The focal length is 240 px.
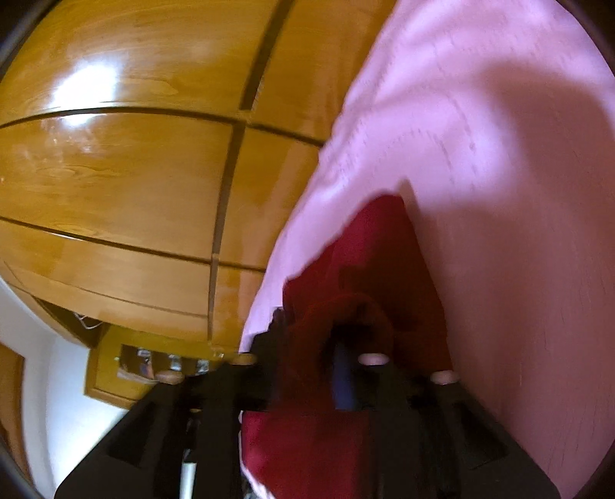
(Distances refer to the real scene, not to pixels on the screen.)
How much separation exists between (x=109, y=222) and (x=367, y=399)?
62.7 cm

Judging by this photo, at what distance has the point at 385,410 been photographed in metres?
0.057

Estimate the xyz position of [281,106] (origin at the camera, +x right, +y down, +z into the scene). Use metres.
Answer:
(-0.038, -0.225, 0.304)

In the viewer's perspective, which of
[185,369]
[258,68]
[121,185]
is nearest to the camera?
[258,68]

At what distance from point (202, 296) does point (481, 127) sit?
2.604 ft

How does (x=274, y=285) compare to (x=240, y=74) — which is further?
(x=274, y=285)

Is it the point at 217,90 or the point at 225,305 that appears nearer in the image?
the point at 217,90

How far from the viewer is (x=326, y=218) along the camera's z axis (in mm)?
257

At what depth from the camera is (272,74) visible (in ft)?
0.854

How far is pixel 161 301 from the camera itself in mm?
722

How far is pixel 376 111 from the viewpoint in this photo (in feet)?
0.564

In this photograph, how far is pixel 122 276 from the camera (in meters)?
0.589

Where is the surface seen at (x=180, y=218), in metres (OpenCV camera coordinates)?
(-0.274, -0.078, 0.454)

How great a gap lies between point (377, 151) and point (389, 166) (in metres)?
0.025

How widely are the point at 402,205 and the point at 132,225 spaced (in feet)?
1.850

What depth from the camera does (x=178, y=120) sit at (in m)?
0.291

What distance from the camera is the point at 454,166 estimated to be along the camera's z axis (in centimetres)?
10.0

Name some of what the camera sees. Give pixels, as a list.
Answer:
- glass shelf (154, 369)
